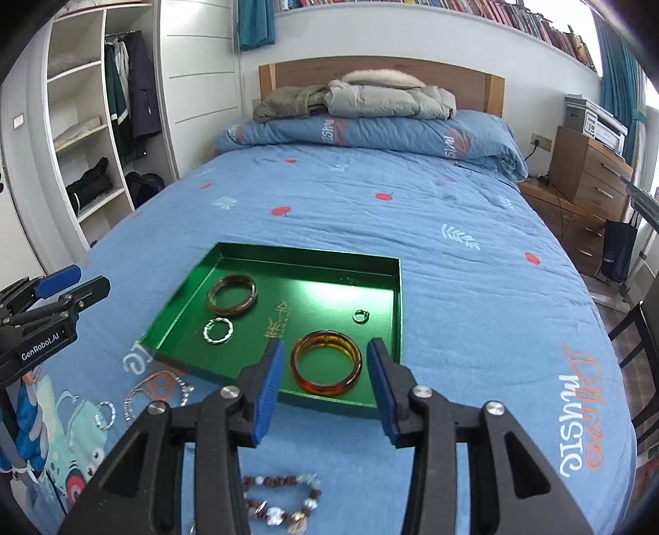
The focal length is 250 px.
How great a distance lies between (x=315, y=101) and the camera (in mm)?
987

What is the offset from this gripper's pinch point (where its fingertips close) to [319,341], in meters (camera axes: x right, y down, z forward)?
(-0.008, 0.038, 0.155)

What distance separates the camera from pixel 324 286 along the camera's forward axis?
0.358m

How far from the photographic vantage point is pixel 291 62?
119.9 cm

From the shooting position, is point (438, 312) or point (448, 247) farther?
point (448, 247)

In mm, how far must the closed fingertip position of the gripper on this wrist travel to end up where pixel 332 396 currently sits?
135

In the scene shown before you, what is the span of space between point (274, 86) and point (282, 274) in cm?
163.0

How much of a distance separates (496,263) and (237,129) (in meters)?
1.298

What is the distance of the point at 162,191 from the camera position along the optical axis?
811 mm

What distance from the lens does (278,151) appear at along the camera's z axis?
1017mm

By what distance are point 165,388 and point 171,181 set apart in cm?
148.7

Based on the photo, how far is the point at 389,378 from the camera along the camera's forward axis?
8.7cm

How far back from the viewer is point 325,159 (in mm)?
875

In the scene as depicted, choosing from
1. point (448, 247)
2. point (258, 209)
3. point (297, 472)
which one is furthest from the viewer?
point (258, 209)

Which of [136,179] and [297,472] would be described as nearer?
[297,472]

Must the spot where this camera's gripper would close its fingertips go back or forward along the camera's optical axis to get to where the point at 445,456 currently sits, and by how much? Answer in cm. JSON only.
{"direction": "back", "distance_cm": 8.1}

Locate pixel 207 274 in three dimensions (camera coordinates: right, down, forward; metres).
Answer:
(-0.194, -0.004, 0.381)

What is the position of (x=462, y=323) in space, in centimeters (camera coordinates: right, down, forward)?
(18.3, 6.3, 30.0)

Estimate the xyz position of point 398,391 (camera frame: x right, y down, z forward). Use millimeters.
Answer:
(25, 40, 79)

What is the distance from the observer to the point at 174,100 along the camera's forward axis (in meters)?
0.974

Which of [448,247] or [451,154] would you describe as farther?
[451,154]

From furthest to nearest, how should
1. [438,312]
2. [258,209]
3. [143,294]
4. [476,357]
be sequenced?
[258,209]
[143,294]
[438,312]
[476,357]

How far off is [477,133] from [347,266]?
0.997m

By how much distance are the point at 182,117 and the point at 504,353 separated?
5.613 feet

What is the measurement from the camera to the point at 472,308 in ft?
1.050

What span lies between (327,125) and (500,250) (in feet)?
3.032

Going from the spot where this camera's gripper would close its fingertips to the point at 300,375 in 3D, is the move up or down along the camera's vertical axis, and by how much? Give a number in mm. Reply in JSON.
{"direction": "down", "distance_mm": 63}
